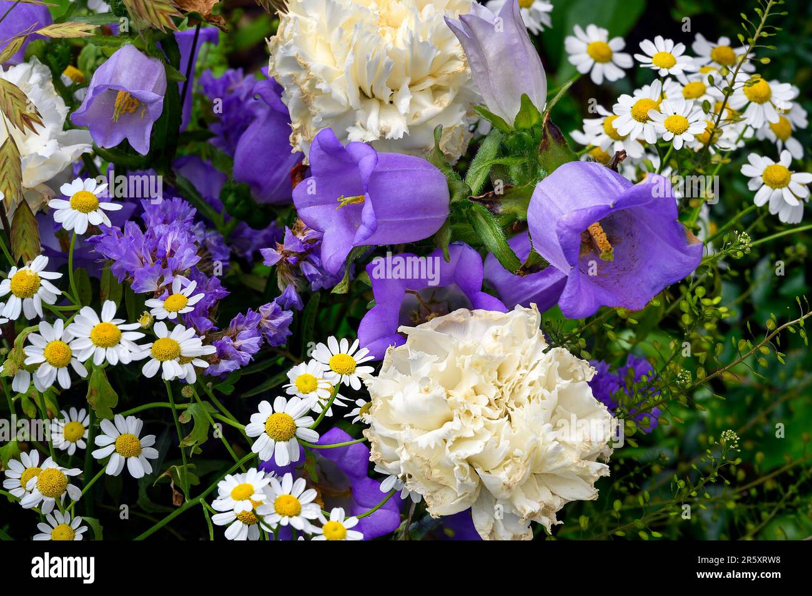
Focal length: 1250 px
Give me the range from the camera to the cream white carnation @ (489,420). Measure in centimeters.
It's about 33.3 centimetres away.

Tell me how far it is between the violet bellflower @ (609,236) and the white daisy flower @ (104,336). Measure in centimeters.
I get 14.6 centimetres.

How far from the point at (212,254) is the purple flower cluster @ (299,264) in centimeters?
I get 3.9 centimetres.

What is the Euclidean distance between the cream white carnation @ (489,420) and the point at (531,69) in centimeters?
Approximately 10.7 centimetres.

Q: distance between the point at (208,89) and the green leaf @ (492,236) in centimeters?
Roughly 15.4 centimetres in a straight line.

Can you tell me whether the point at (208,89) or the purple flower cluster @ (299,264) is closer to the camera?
The purple flower cluster @ (299,264), it seems.

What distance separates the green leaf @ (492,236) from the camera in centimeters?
It's 34.9 centimetres away.

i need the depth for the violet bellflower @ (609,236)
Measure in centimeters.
It's roughly 36.1 centimetres from the lens.

